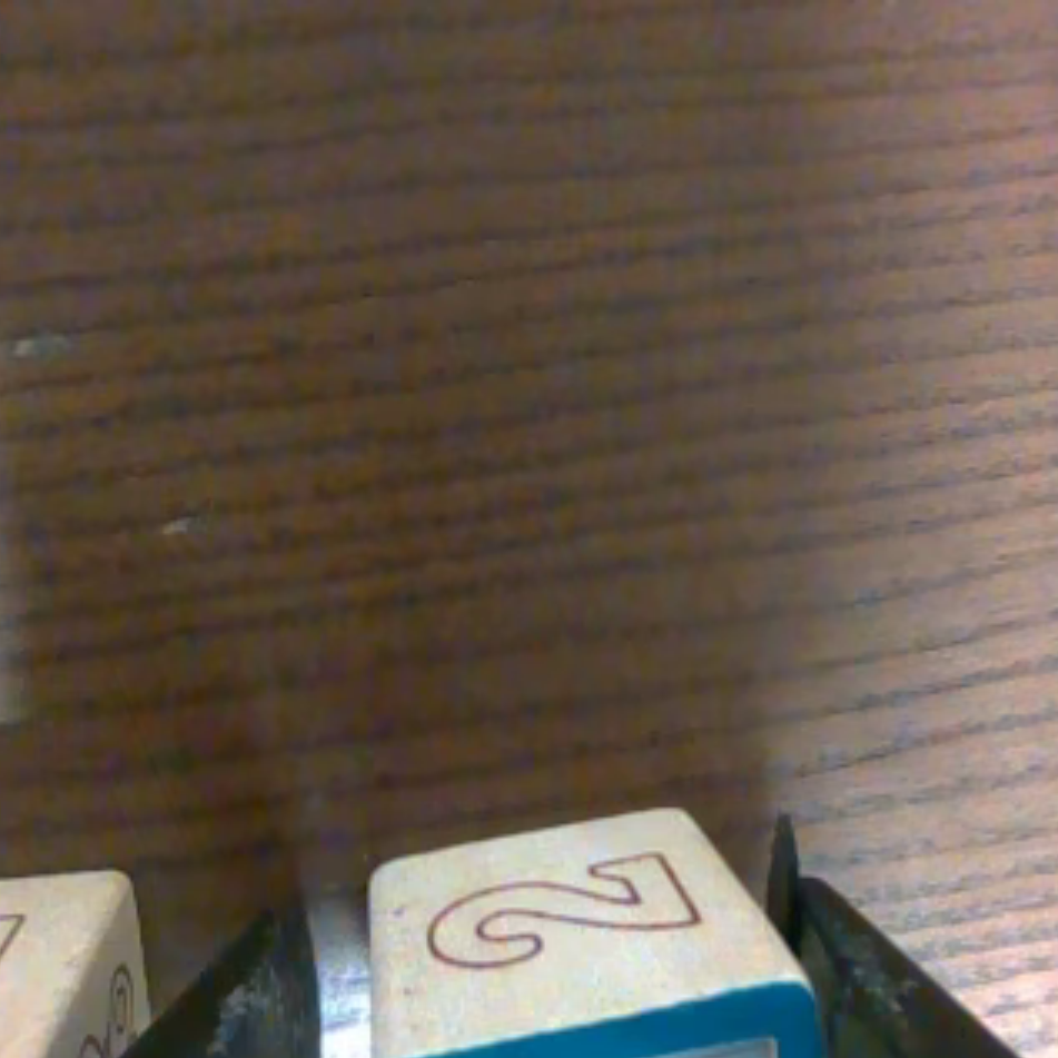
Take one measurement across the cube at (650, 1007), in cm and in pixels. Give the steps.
Physical size: about 2.9 cm
Opposite edges: (376, 1014), (814, 1004)
Size in pixels = sqrt((814 - 376)^2 + (1014 - 1004)^2) = 438 px
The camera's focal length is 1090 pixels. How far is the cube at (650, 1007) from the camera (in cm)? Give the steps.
Distance from the camera = focal length * physical size / size in pixels = 1090 * 2.9 / 438 = 7.2 cm
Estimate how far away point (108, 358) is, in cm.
8.6
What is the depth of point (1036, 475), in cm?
9.9
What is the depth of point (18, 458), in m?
0.087
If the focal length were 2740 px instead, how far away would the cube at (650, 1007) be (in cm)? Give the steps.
Distance from the camera = focal length * physical size / size in pixels = 2740 * 2.9 / 438 = 18.1 cm
